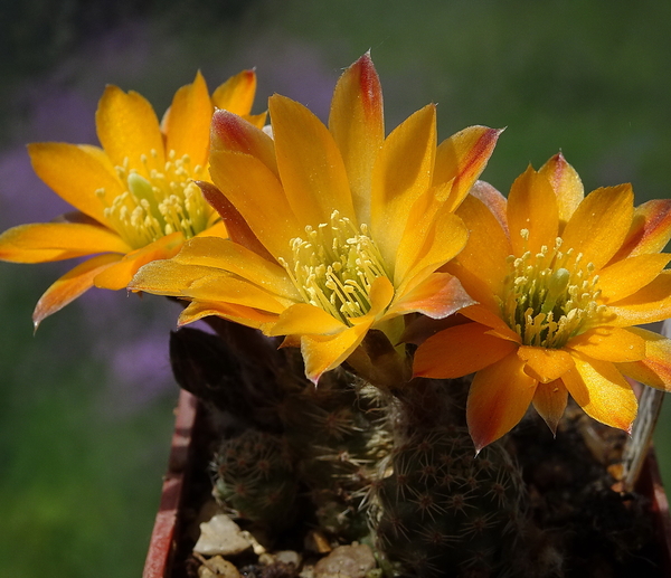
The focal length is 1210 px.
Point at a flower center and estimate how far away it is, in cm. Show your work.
Pixel: (158, 201)
Opposite edges: (105, 215), (200, 192)
Size in the image = sqrt((200 - 105)**2 + (215 - 192)**2) = 98 px
Actual size ~ 1.2 cm
Depth = focal length * actual size / size in the image = 1210 * 1.2 / 98 = 14.8 cm
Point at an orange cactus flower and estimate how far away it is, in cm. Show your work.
Pixel: (328, 223)
Opposite edges: (136, 290), (495, 135)
Size in the image = sqrt((495 - 136)**2 + (290 - 135)**2) = 391 px
Actual size ~ 4.0 cm
Depth = focal length * actual size / size in the image = 1210 * 4.0 / 391 = 12.4 cm
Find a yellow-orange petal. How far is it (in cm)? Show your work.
Pixel: (358, 129)
Opposite edges: (358, 59), (360, 220)
Size in the image = sqrt((360 - 358)**2 + (220 - 59)**2) = 161 px
Actual size ~ 1.7 cm
Depth = focal length * actual size / size in the image = 1210 * 1.7 / 161 = 12.8 cm
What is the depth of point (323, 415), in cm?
14.7
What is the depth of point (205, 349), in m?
0.154
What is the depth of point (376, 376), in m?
0.123
